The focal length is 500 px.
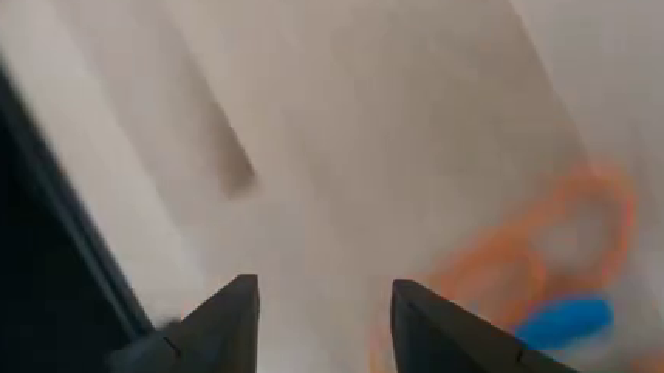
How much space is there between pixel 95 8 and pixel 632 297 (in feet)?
0.658

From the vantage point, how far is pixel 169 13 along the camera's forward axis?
6.79 inches

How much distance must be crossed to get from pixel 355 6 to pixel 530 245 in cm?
8.4

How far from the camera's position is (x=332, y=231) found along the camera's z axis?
17.0 centimetres

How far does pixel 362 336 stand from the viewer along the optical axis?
6.92 inches

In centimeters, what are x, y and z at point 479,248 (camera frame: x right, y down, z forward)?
(4.3, 1.8, 15.2)

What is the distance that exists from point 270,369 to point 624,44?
0.159 meters

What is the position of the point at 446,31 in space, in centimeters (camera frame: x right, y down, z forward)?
(3.0, -4.1, 14.1)

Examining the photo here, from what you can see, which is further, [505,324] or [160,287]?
[160,287]

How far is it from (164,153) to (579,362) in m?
0.155

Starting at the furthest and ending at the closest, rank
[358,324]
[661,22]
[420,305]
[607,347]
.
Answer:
[358,324] → [607,347] → [661,22] → [420,305]

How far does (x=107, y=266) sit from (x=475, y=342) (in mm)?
191

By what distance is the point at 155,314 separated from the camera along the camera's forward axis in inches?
8.49

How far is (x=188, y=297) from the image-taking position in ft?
0.672

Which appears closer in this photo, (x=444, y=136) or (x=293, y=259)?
(x=444, y=136)

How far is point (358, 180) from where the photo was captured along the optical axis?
16.2 centimetres

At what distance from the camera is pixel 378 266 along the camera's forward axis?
16.7cm

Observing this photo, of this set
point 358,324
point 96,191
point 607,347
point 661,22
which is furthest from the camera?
point 96,191

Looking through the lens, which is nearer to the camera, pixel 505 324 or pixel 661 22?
pixel 661 22

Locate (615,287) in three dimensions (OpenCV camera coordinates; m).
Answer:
(0.075, 0.027, 0.141)

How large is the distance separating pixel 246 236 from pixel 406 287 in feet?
0.311

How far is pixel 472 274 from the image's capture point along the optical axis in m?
0.154

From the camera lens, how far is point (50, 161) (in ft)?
0.714
